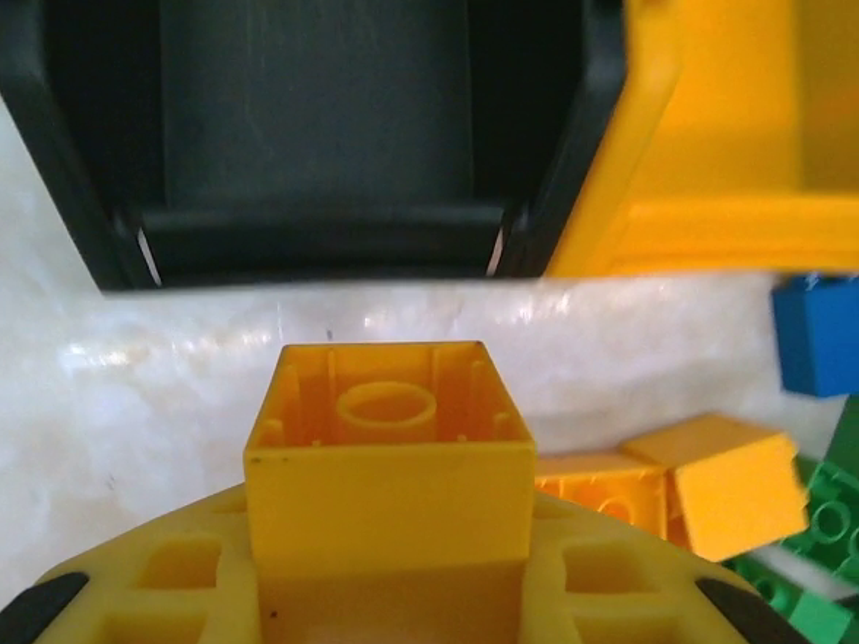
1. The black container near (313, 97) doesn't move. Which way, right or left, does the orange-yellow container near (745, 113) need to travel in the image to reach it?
left
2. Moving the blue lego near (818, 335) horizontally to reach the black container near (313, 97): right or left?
left
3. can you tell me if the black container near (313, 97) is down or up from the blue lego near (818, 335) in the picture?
up
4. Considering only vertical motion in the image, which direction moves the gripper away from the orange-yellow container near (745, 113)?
down
